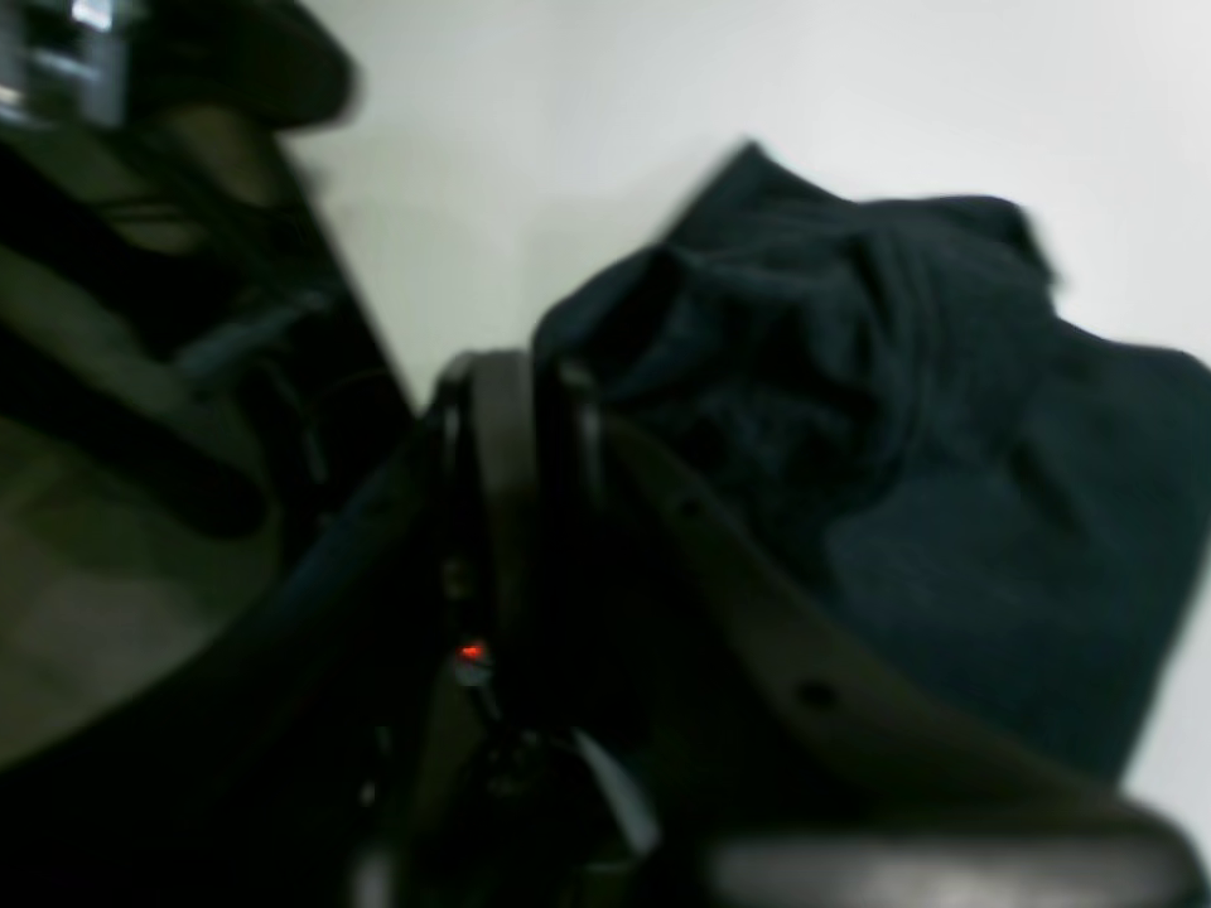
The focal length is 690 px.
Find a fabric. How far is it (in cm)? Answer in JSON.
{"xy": [965, 458], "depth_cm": 21.3}
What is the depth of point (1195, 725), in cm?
18.9
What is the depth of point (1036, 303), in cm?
22.5
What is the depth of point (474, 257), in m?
0.261
